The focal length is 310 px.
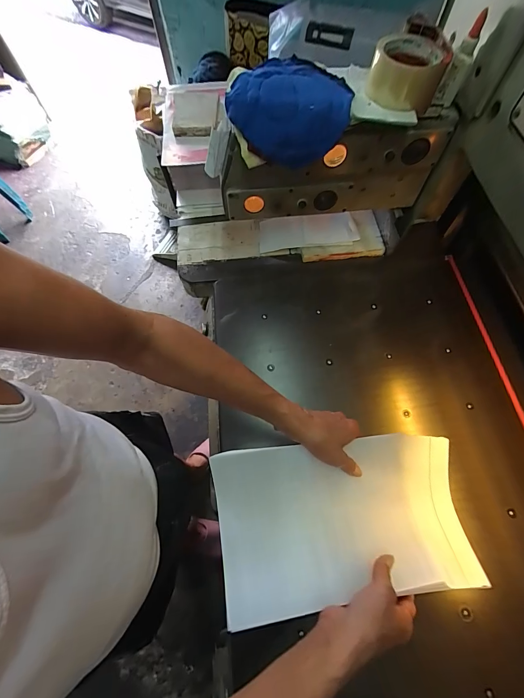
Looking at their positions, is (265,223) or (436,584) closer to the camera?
(436,584)

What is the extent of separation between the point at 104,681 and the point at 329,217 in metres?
1.667

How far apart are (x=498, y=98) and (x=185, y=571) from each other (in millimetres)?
1526

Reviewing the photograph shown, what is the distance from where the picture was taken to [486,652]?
0.430 meters

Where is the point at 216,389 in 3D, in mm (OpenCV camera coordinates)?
(-58, 51, 384)

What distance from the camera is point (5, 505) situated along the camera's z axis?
0.555 feet

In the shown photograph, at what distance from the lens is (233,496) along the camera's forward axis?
1.489 feet

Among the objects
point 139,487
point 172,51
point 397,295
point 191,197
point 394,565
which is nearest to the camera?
point 139,487

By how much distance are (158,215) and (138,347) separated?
6.669 ft

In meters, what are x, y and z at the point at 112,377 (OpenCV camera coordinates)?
(-0.754, 0.143, 1.536)

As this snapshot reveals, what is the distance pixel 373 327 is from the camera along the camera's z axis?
634mm

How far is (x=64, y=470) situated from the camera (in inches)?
9.21

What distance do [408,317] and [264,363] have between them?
321 mm

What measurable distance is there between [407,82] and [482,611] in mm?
772

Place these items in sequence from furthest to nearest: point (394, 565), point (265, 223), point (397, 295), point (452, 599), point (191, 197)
point (191, 197) → point (265, 223) → point (397, 295) → point (452, 599) → point (394, 565)

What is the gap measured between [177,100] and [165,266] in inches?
45.62

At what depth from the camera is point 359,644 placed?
0.997 ft

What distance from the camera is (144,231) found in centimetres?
203.3

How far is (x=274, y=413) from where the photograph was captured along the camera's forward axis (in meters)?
0.394

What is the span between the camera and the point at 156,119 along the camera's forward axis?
56.16 inches

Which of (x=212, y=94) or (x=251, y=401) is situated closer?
(x=251, y=401)

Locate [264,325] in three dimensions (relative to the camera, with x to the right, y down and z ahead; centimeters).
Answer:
(0.5, -4.9, 63.6)

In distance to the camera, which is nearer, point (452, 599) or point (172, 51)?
point (452, 599)
